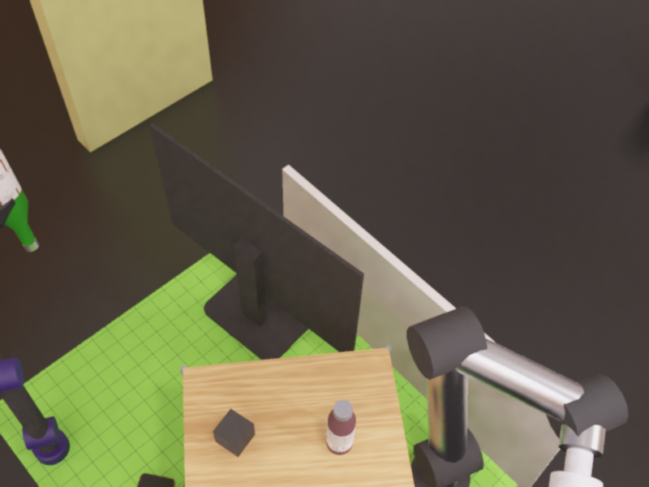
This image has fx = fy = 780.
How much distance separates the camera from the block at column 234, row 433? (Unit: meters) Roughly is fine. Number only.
1.3
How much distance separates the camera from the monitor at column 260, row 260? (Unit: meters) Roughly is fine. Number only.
1.6
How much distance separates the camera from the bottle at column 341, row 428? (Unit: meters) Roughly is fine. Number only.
1.2
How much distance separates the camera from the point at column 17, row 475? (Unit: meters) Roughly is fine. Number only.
2.4
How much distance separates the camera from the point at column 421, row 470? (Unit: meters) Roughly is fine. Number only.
1.5
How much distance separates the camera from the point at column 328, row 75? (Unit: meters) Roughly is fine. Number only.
3.5
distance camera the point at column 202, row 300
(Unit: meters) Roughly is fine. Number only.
1.8
